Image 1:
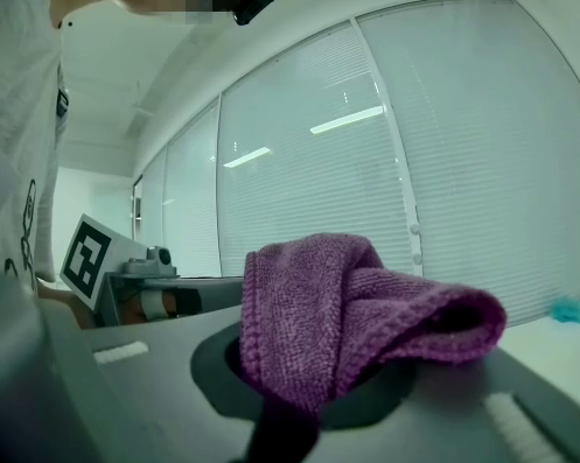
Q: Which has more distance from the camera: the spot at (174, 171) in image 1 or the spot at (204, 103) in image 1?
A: the spot at (174, 171) in image 1
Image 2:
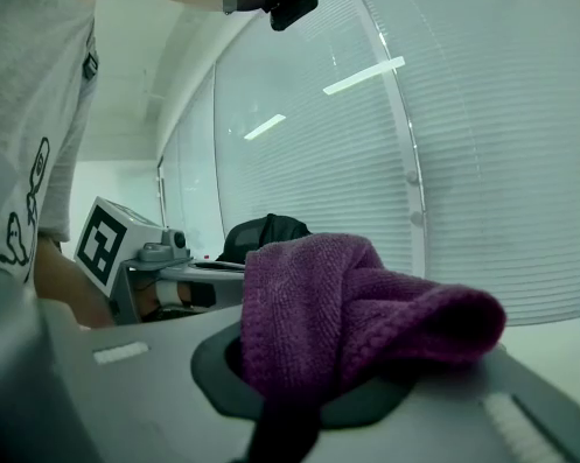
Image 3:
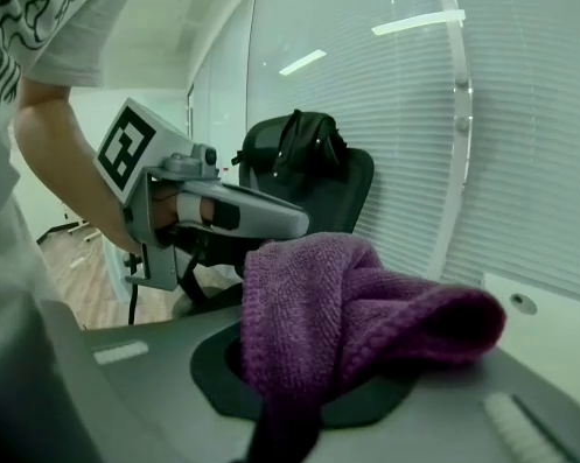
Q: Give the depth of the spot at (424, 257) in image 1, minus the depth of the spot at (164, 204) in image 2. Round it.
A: -186 cm
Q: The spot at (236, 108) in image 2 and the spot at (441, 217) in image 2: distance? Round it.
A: 109 cm
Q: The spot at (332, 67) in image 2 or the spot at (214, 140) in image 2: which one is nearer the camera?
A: the spot at (332, 67) in image 2
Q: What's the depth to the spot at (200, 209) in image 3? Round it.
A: 14 cm
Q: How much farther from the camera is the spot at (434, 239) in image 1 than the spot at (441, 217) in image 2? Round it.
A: 16 cm
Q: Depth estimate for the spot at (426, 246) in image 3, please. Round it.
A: 41 cm
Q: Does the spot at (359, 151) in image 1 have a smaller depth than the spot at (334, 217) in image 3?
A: no
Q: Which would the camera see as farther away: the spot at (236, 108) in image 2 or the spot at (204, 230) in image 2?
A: the spot at (204, 230) in image 2
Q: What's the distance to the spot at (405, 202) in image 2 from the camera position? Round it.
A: 41 cm
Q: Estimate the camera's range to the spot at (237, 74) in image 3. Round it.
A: 99 cm
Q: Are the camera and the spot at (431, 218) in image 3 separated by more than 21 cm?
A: yes
